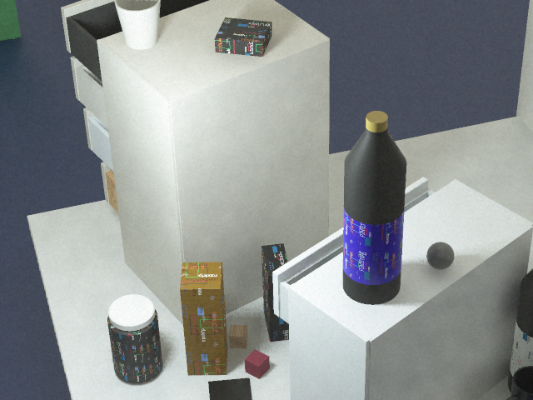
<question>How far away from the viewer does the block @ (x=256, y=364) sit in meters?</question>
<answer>2.22 m.</answer>
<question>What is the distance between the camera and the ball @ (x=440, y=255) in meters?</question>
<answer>1.93 m.</answer>
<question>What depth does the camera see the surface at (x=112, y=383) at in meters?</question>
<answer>2.24 m.</answer>
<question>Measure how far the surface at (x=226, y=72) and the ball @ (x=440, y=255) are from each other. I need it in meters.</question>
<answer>0.47 m.</answer>
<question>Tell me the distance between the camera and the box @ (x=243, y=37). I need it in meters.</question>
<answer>2.12 m.</answer>
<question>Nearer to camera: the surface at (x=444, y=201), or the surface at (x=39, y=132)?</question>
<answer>The surface at (x=444, y=201).</answer>
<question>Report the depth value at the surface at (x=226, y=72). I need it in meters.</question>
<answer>2.09 m.</answer>
